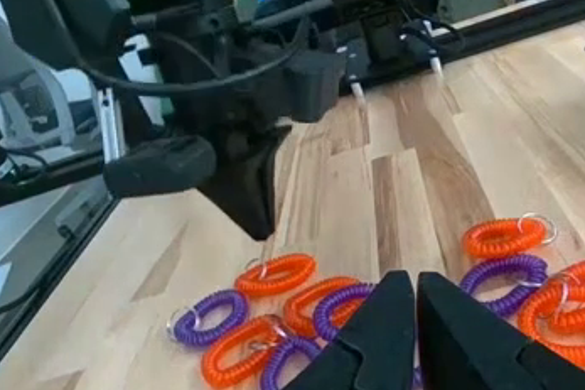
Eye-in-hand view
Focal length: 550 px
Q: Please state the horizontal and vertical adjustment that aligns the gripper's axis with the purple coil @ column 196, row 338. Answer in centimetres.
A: Move the gripper 12.4 centimetres left and 16.1 centimetres down.
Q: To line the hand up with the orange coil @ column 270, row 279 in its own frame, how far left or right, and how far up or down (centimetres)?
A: The alignment correction needed for the orange coil @ column 270, row 279 in gripper coordinates is 8.1 centimetres left and 14.3 centimetres down.
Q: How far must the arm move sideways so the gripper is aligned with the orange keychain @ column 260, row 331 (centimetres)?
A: Something like 7.9 centimetres left.
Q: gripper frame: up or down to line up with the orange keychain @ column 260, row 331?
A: You'd move down.
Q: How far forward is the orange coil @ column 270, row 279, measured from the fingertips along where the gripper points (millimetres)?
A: 265 millimetres from the fingertips.
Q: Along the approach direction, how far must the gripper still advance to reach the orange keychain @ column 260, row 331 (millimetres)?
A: Close to 209 millimetres.
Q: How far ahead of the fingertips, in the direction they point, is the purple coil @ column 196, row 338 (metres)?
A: Roughly 0.215 metres ahead of the tips.
